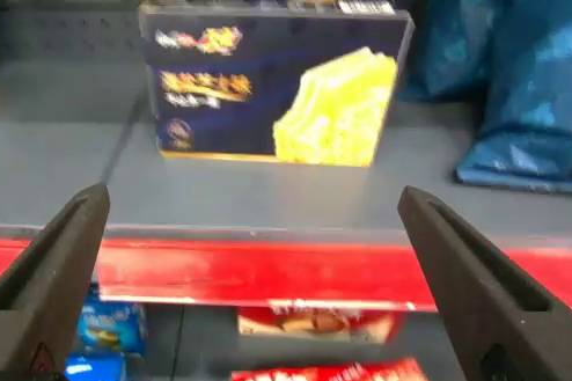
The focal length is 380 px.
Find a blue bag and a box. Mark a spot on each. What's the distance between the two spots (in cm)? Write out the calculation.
Blue bag: pixel (536, 152), depth ≈ 26.8 cm
Box: pixel (273, 73), depth ≈ 27.6 cm
Gap in the image plane ≈ 19.7 cm
Depth gap = 27.6 - 26.8 = 0.8 cm
Distance = sqrt(gap in the image plane^2 + depth gap^2) = sqrt(19.7^2 + 0.8^2) = 19.7 cm
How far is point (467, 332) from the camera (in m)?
0.087
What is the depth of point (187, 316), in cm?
66.6
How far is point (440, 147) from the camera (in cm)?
33.3
